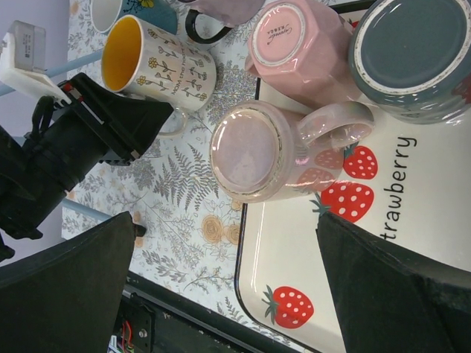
(1) Measuring each object's horizontal distance from the right edge of the image, which is closer, the grey mug at (423, 52) or the pink faceted mug at (296, 44)?
Solution: the grey mug
(2) A bar sliding in from the left side of the image would reach which one last, the pink faceted mug at (296, 44) or the grey mug at (423, 52)?
Solution: the grey mug
